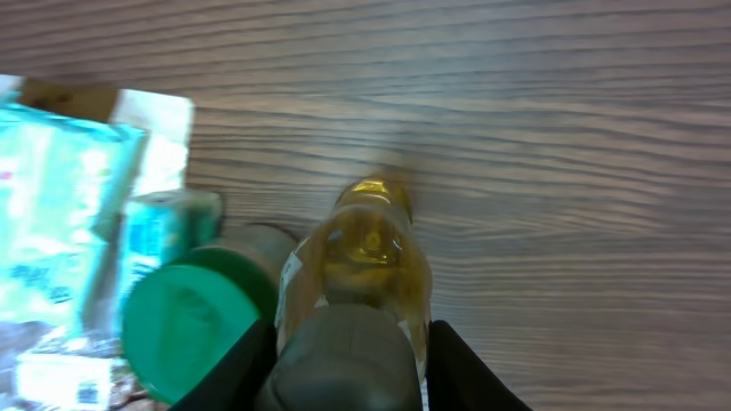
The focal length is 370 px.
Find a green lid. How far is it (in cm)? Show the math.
Position in the image: (197, 303)
Edges: (130, 365), (251, 262)
Span in the image = √((251 - 130)² + (365 - 262)²) = 159 px
Real span ≈ 6.6 cm
Distance = focal length · real span / span in the image = 370 · 6.6 / 159 = 15.4 cm
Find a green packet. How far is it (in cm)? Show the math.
Position in the image: (70, 158)
Edges: (29, 320), (73, 119)
Span in the image = √((73 - 29)² + (320 - 119)²) = 206 px
Real span ≈ 11.5 cm
Distance = focal length · real span / span in the image = 370 · 11.5 / 206 = 20.7 cm
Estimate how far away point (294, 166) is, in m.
0.222
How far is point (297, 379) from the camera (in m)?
0.066
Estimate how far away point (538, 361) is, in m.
0.221
